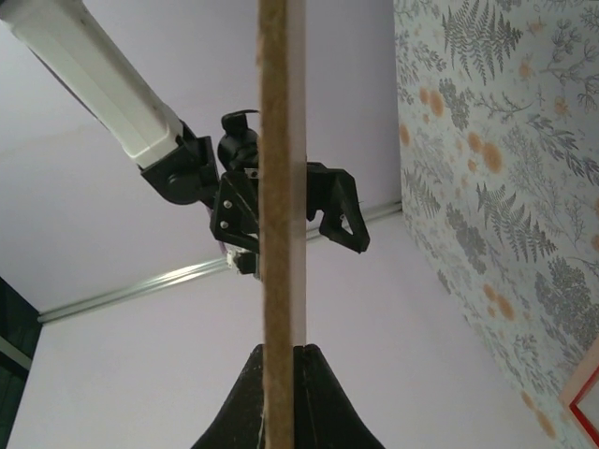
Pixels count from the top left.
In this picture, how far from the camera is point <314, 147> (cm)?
It's roughly 87.1 cm from the lens.
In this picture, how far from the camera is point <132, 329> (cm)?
It's roughly 91.9 cm from the lens.
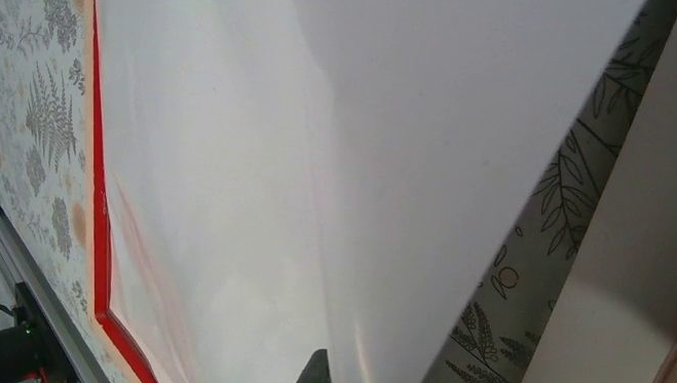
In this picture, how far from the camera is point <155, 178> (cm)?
It's roughly 26.3 cm from the lens.
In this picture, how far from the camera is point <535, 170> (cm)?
It's roughly 11.6 cm from the lens.
